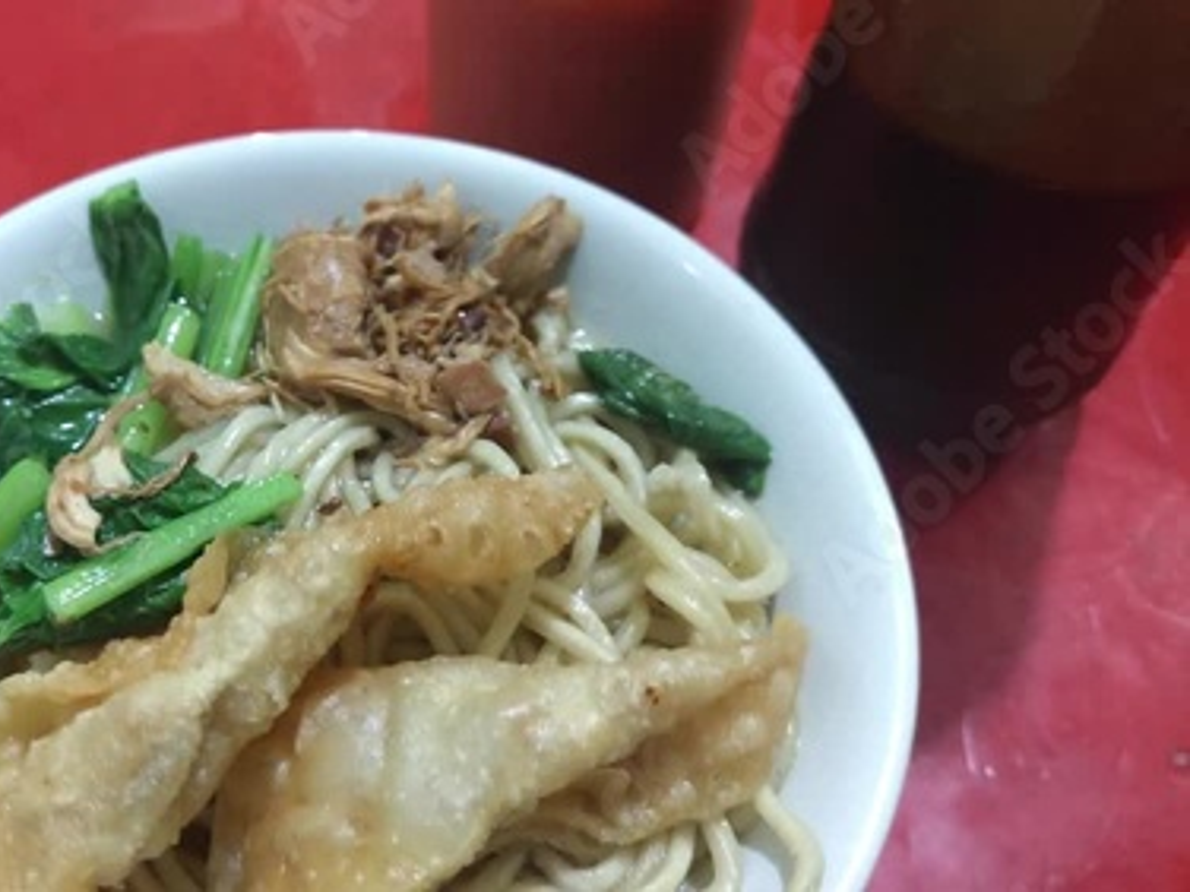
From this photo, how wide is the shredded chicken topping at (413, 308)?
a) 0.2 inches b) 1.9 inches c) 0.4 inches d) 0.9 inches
b
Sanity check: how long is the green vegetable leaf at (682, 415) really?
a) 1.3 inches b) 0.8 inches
a
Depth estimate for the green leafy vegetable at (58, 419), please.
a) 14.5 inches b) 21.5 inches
a
